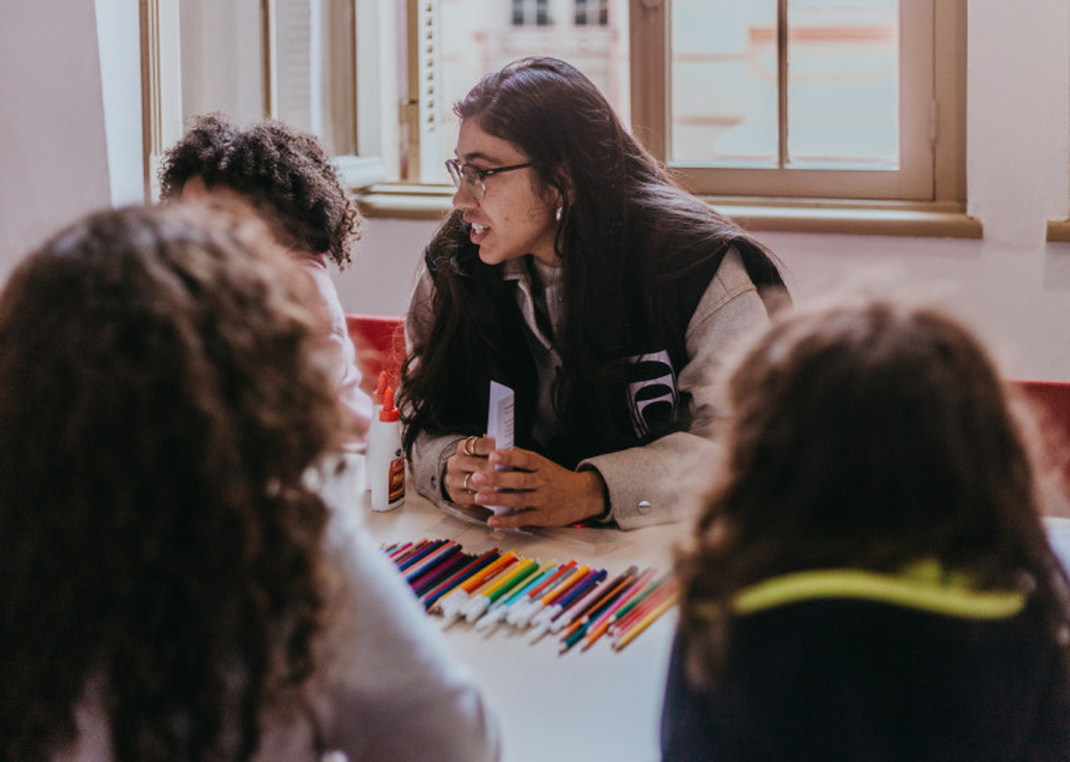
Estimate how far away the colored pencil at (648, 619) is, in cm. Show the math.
Opposite edges: (613, 649), (676, 595)
Real size parallel to the image plane ≈ 8.2 cm
Size in the image = √((676 - 613)² + (649 - 595)²) = 83 px
Focal length ≈ 1060 px
Depth = focal length · real size / size in the image = 1060 · 8.2 / 83 = 104.7 cm
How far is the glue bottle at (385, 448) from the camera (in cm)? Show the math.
Opposite edges: (386, 388), (391, 509)
Real size parallel to the image plane ≈ 16.6 cm
Size in the image = √((391 - 386)² + (509 - 388)²) = 121 px
Depth = focal length · real size / size in the image = 1060 · 16.6 / 121 = 145.4 cm
